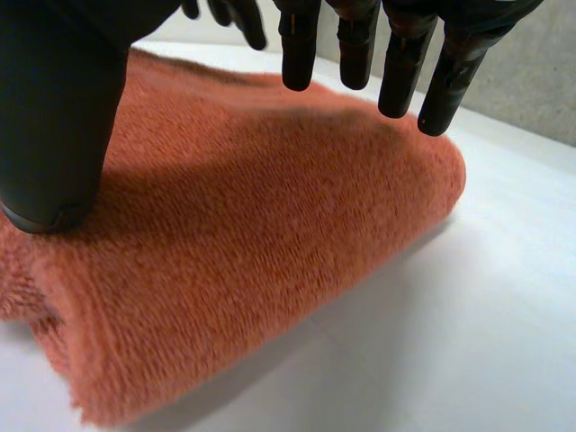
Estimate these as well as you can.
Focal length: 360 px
What's the depth of the surface at <390, 318> in this frame? Give it in meters. Leave out the unit.
Answer: 0.149
Tell me the distance between the towel at <251, 225> and the surface at <464, 393>. Give it in meters. Leave out the unit.
Answer: 0.096
Based on this photo, what's the distance between the surface at <499, 368> and the surface at <448, 227>? Give it in meters. Leave out the unit.
Answer: 0.102
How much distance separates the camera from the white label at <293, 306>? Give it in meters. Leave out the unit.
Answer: white label not found
